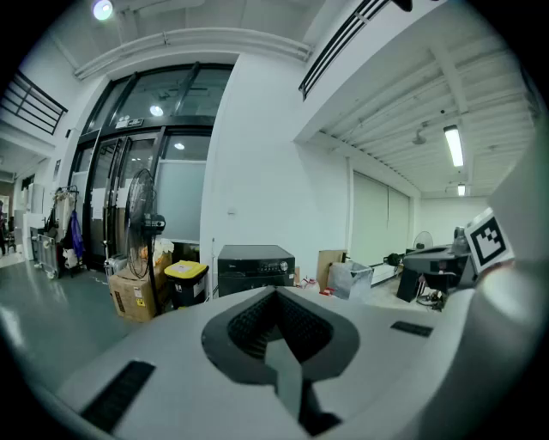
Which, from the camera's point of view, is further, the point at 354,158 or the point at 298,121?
the point at 354,158

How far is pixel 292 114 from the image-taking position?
69.36 inches

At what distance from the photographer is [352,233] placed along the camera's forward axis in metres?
2.35

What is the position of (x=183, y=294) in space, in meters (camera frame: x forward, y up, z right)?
(1.139, -0.795, -0.987)

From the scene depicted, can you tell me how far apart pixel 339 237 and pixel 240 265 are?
180.9 centimetres

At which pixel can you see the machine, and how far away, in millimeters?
(255, 267), 901 millimeters

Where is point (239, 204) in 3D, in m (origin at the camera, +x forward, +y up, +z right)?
(1.605, 0.213, -0.427)

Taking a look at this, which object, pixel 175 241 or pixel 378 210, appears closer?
pixel 175 241

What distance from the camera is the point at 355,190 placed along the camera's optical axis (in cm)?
235.9

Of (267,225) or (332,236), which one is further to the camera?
(332,236)

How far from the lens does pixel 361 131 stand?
1551mm

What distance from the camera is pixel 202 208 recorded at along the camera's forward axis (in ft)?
4.80

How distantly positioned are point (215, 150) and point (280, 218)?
1.25m

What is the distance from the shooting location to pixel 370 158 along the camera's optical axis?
7.159ft

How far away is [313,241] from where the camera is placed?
191.8 cm

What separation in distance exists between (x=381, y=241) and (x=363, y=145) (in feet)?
7.58

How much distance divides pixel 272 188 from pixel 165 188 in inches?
64.51

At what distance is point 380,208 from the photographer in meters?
2.65
